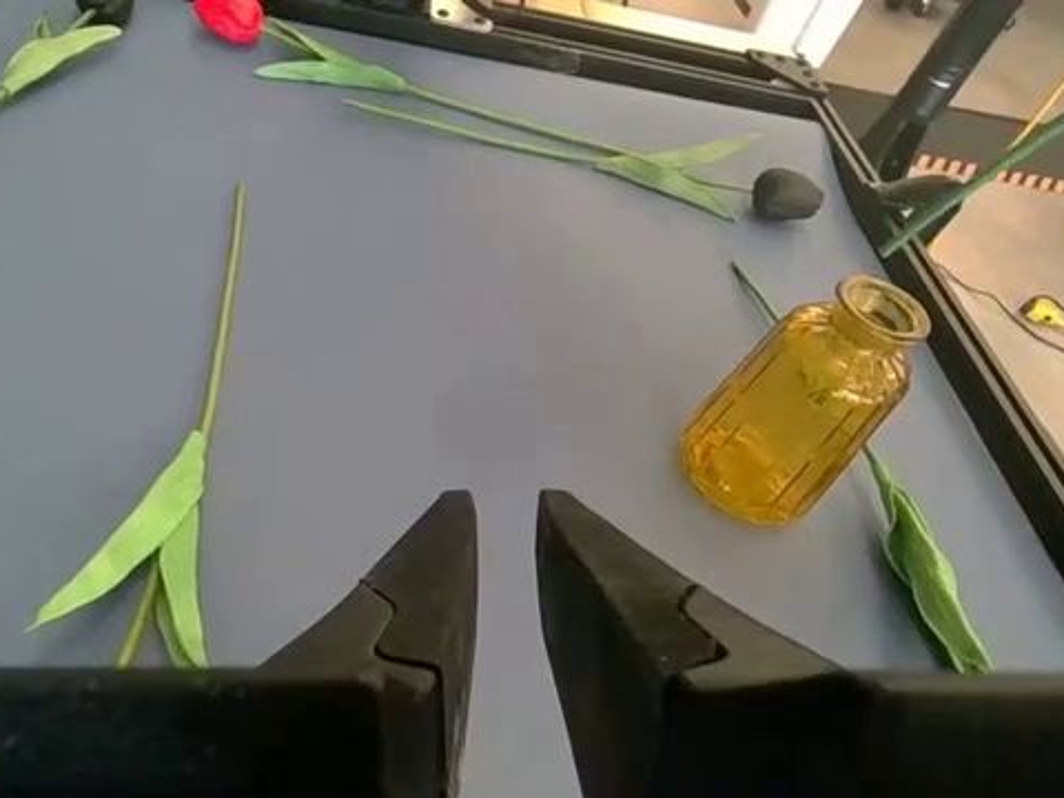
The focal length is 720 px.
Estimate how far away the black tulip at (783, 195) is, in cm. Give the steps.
Actual size ≈ 4.7 cm
Endpoints: (752, 195), (823, 195)
Size in pixels = 823 − 752 = 71 px
Distance = focal length × actual size ÷ size in pixels = 720 × 4.7 ÷ 71 = 47.7 cm
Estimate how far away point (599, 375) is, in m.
0.379
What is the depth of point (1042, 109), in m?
3.246
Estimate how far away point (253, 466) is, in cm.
30.6
